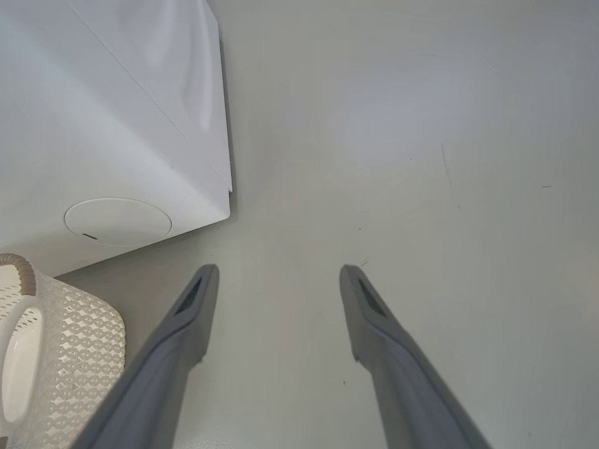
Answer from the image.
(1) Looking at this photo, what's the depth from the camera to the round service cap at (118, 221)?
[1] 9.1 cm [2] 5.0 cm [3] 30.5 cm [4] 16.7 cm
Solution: [3] 30.5 cm
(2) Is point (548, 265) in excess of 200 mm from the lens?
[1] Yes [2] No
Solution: [1] Yes
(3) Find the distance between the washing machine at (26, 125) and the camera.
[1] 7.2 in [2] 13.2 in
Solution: [1] 7.2 in
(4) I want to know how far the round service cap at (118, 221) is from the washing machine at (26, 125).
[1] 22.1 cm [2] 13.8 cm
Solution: [2] 13.8 cm
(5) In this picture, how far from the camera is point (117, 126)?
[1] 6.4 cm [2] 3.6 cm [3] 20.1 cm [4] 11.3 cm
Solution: [3] 20.1 cm
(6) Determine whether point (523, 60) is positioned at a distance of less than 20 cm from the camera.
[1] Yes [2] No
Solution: [2] No
